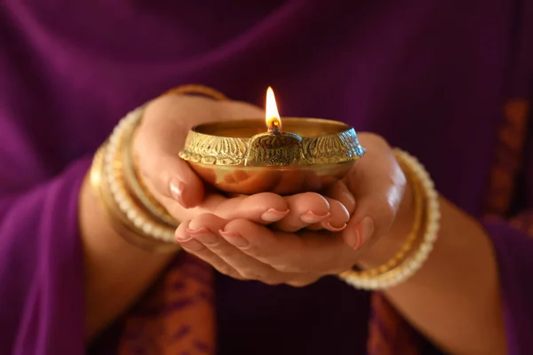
Taking its longest dimension, the pearl bracelet at (425, 236) measures about 7 cm.
Measured along its longest side, the brass diya lamp at (272, 153) is about 8 cm.
Between the pearl bracelet at (425, 236) and the brass diya lamp at (272, 153), the greater distance from the camera belongs to the pearl bracelet.
